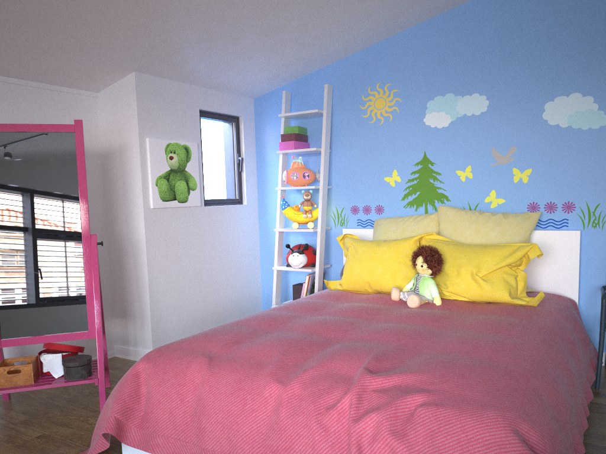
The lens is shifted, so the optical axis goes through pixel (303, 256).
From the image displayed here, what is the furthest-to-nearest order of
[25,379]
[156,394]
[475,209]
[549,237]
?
[475,209] > [549,237] > [25,379] > [156,394]

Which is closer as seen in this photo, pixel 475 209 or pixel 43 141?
pixel 43 141

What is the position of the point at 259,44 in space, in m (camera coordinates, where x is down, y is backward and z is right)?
(-1.30, -3.23, -0.27)

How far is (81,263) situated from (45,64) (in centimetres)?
112

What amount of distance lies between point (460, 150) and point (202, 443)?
8.17 feet

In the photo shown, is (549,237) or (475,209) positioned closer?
(549,237)

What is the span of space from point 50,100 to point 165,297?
1396 mm

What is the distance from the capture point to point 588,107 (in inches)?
119

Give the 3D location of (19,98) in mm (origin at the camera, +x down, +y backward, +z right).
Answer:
(-895, -2975, -1611)

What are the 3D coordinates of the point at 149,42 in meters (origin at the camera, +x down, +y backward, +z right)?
(-1.17, -2.88, -0.84)

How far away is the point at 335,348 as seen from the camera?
6.69 ft

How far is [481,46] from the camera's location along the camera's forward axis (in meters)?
3.28

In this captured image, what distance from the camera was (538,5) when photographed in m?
3.09

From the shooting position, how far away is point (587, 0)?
117 inches

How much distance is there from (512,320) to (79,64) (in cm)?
267

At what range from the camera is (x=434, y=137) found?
3499 mm

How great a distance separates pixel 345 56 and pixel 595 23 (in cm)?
156

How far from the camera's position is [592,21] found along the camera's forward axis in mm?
2959

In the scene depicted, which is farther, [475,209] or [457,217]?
[475,209]

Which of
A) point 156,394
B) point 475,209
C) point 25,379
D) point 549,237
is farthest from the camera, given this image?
point 475,209

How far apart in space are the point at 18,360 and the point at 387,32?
2.98m

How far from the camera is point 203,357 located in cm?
205

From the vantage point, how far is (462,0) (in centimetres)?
326
